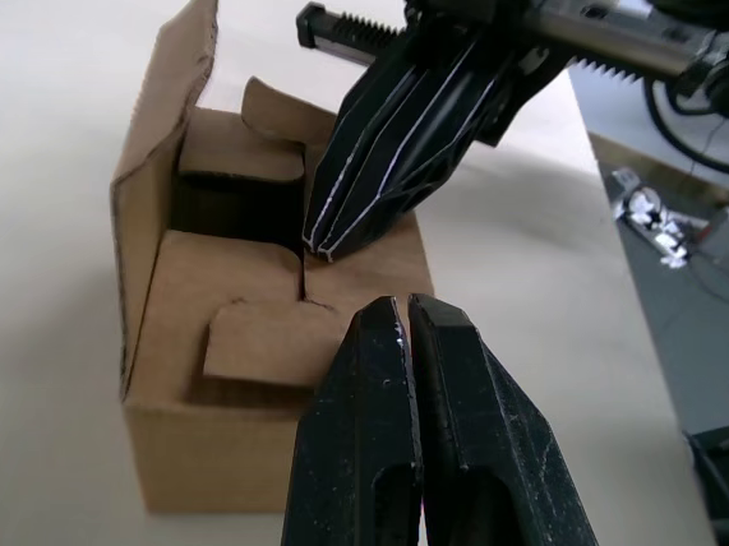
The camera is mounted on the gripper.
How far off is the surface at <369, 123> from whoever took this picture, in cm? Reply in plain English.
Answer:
The surface at <369, 123> appears at a camera distance of 11.7 cm.
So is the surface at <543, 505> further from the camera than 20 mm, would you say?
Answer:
yes
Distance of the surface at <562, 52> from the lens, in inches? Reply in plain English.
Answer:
The range from the camera to the surface at <562, 52> is 5.0 in.
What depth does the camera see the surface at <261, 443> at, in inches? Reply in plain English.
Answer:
Seen from the camera, the surface at <261, 443> lies at a depth of 3.8 in.
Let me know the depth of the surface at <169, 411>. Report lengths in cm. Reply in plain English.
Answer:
The camera is separated from the surface at <169, 411> by 8.6 cm.
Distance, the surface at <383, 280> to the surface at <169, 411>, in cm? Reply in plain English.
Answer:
The straight-line distance between the surface at <383, 280> and the surface at <169, 411> is 5.4 cm.
